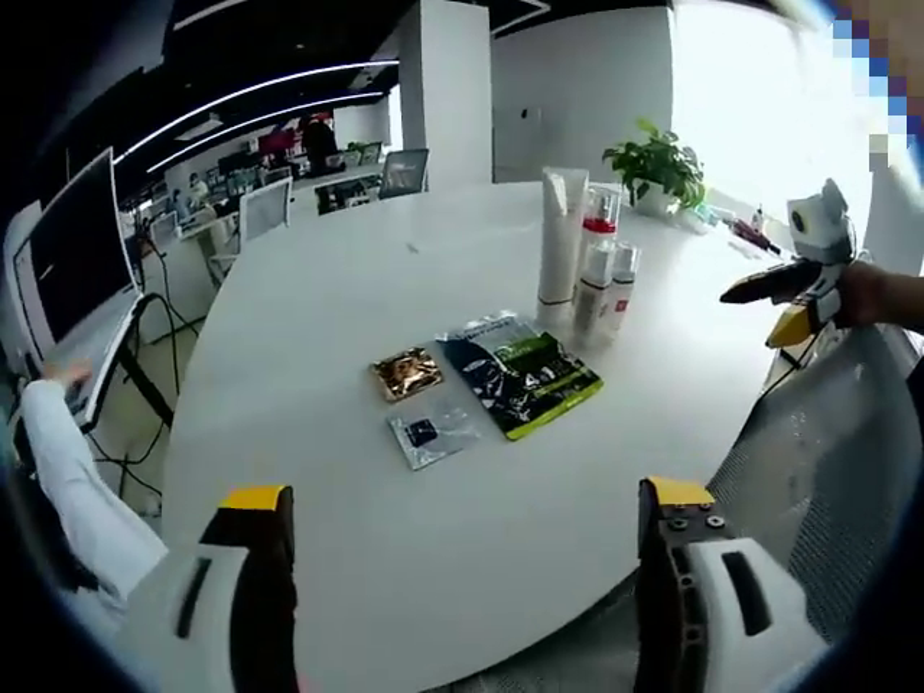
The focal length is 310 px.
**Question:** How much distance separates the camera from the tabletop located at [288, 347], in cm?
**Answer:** 34.9 centimetres

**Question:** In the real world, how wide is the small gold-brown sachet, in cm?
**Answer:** 6.0 centimetres

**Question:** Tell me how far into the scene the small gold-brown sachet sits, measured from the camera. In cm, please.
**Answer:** 30.5 centimetres

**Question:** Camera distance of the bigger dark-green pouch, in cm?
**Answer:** 29.6 centimetres

